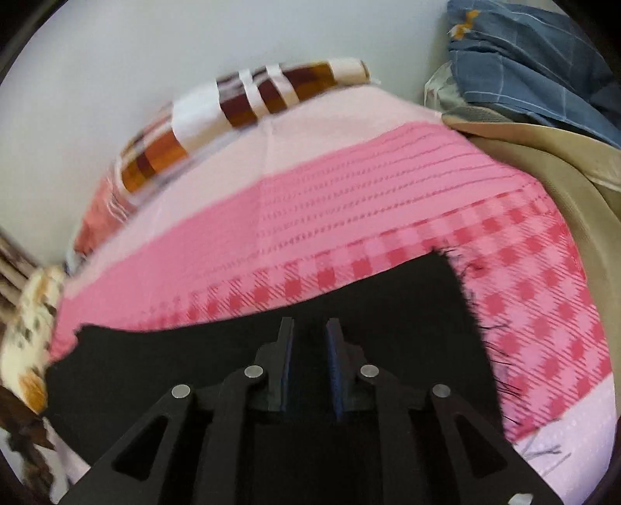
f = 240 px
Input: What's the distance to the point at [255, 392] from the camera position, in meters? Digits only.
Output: 0.072
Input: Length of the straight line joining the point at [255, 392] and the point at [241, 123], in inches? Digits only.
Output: 17.5
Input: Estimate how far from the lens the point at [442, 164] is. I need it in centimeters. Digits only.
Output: 17.2
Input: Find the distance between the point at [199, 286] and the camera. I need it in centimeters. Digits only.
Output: 21.1
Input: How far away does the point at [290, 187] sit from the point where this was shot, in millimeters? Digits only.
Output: 235
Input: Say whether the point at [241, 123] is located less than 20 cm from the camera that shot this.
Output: no
